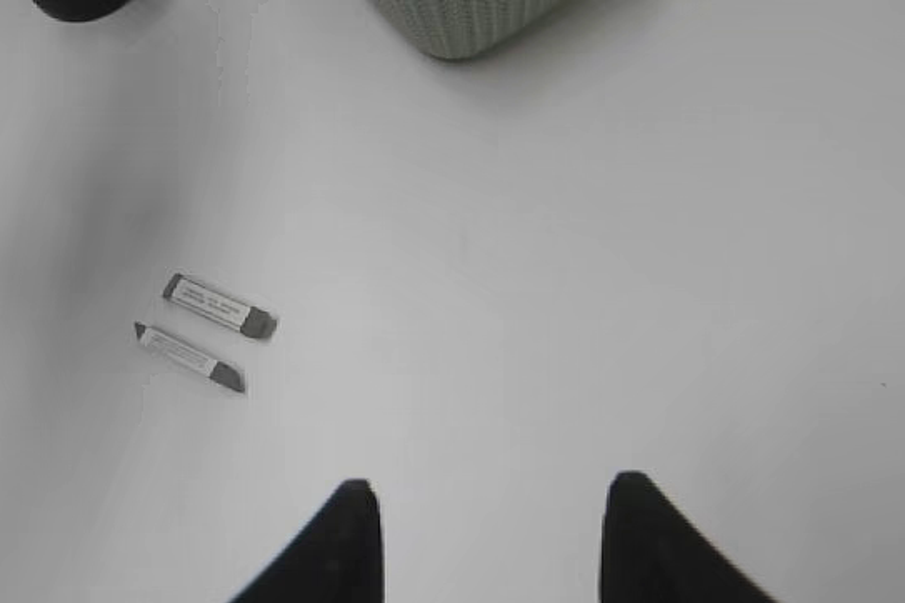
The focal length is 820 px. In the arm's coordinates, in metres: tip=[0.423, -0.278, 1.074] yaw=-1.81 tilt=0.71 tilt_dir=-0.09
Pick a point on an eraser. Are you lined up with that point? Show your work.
Eraser: pixel (185, 290)
Where the gripper would land if it went straight down: (556, 580)
Offset right in the picture ≈ -0.195 m
Offset up in the picture ≈ 0.154 m
Picture right, in the arm's axes = (cos(yaw), sin(yaw)) = (cos(-1.81), sin(-1.81)) = (-0.237, -0.972)
Picture up, in the arm's axes = (-sin(yaw), cos(yaw)) = (0.972, -0.237)
Move = offset right · picture right + offset up · picture up = -0.195 · (-0.237, -0.972) + 0.154 · (0.972, -0.237) = (0.196, 0.153) m
Goal = tip + move = (0.423, -0.278) + (0.196, 0.153) = (0.619, -0.125) m
Distance to move = √(0.196² + 0.153²) = 0.249 m
Lined up (within 0.02 m)? 0.249 ≥ 0.02, so no
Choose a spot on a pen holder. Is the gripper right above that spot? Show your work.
Pen holder: pixel (449, 29)
Where the gripper would land if it went straight down: (556, 580)
Offset right in the picture ≈ -0.047 m
Offset up in the picture ≈ 0.280 m
Picture right, in the arm's axes = (cos(yaw), sin(yaw)) = (cos(-1.81), sin(-1.81)) = (-0.237, -0.972)
Picture up, in the arm's axes = (-sin(yaw), cos(yaw)) = (0.972, -0.237)
Move = offset right · picture right + offset up · picture up = -0.047 · (-0.237, -0.972) + 0.280 · (0.972, -0.237) = (0.283, -0.021) m
Goal = tip + move = (0.423, -0.278) + (0.283, -0.021) = (0.706, -0.299) m
Distance to move = √(0.283² + (-0.021)²) = 0.284 m
Lined up (within 0.02 m)? 0.284 ≥ 0.02, so no
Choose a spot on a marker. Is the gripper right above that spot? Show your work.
Marker: pixel (155, 340)
Where the gripper would land if it went straight down: (556, 580)
Offset right in the picture ≈ -0.206 m
Offset up in the picture ≈ 0.125 m
Picture right, in the arm's axes = (cos(yaw), sin(yaw)) = (cos(-1.81), sin(-1.81)) = (-0.237, -0.972)
Picture up, in the arm's axes = (-sin(yaw), cos(yaw)) = (0.972, -0.237)
Move = offset right · picture right + offset up · picture up = -0.206 · (-0.237, -0.972) + 0.125 · (0.972, -0.237) = (0.170, 0.171) m
Goal = tip + move = (0.423, -0.278) + (0.170, 0.171) = (0.593, -0.107) m
Distance to move = √(0.170² + 0.171²) = 0.241 m
Lined up (within 0.02 m)? 0.241 ≥ 0.02, so no
